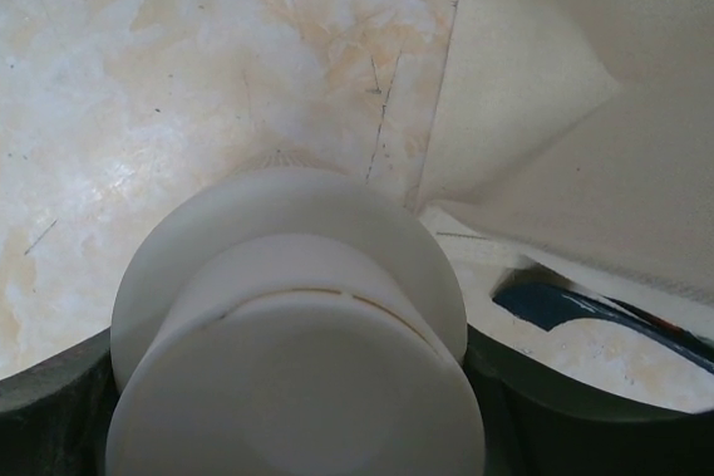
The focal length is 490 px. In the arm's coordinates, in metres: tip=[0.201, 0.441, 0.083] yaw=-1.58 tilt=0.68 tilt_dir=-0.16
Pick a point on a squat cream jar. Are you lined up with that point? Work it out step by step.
Squat cream jar: pixel (287, 340)
Going straight down, the gripper lands at: (300, 298)
Gap right in the picture ≈ -0.011 m
Gap up in the picture ≈ 0.022 m (measured in the arm's xy plane; from this camera angle, the point appears below the landing spot)
Picture right, in the arm's axes = (cos(yaw), sin(yaw)) = (cos(-1.58), sin(-1.58)) = (-0.009, -1.000)
Picture up, in the arm's axes = (-sin(yaw), cos(yaw)) = (1.000, -0.009)
Move = gap right × picture right + gap up × picture up = -0.011 × (-0.009, -1.000) + 0.022 × (1.000, -0.009) = (0.022, 0.011) m
New position = tip + move = (0.201, 0.441) + (0.022, 0.011) = (0.223, 0.452) m
Distance to move = √(0.022² + 0.011²) = 0.025 m
Lined up (within 0.02 m)? 0.025 ≥ 0.02, so no
